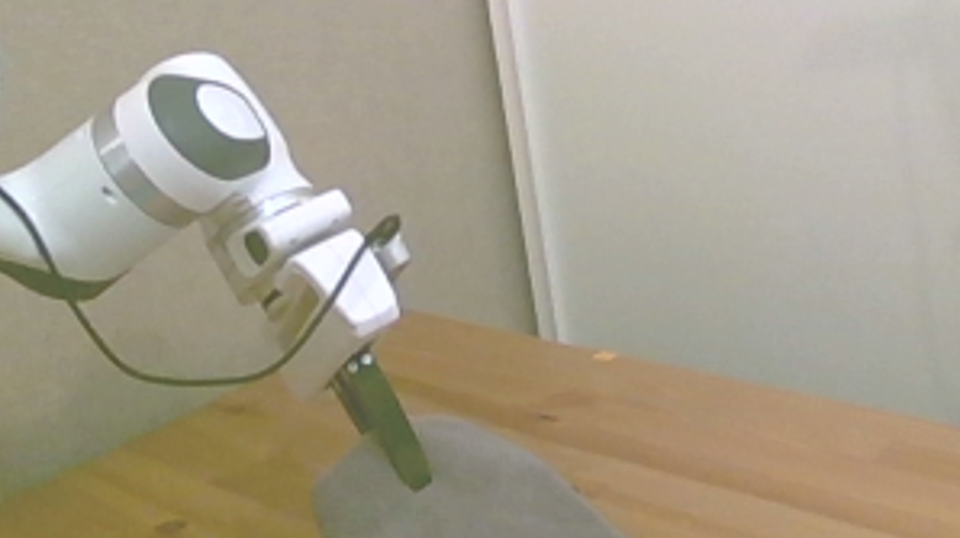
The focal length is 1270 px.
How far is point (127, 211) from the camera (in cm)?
81.6
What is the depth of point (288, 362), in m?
0.962
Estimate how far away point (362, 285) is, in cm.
83.2
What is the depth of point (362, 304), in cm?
82.6
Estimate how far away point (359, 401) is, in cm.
89.3
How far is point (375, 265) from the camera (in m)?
0.842
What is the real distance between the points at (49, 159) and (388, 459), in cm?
30.4
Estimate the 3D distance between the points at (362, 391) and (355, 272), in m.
0.101
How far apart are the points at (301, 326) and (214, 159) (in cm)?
15.1
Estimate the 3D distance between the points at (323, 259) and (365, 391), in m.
0.111
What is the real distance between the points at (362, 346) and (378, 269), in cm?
8.0
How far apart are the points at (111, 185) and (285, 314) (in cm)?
17.1
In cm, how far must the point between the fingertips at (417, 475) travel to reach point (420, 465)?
0.9
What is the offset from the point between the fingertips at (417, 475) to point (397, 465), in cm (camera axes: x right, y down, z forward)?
-1.2, -0.9, -1.1
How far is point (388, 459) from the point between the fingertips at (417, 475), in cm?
2.3
